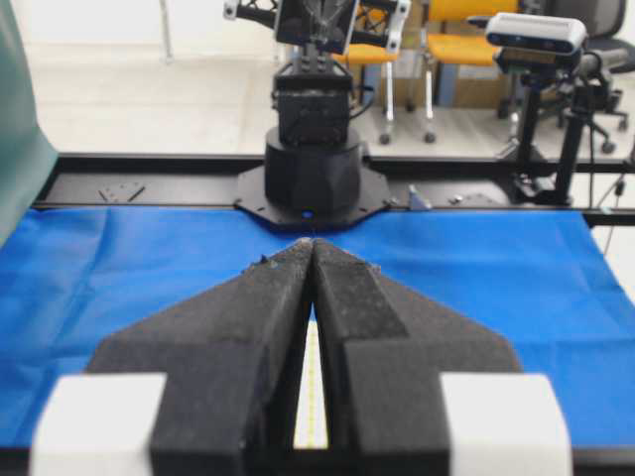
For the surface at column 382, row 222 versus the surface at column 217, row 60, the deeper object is the surface at column 217, row 60.
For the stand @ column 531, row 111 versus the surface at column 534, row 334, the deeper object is the stand @ column 531, row 111.
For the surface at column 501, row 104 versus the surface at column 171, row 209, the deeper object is the surface at column 501, row 104.
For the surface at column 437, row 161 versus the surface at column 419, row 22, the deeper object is the surface at column 419, row 22.
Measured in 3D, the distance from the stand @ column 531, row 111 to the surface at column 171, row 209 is 19.9 inches.
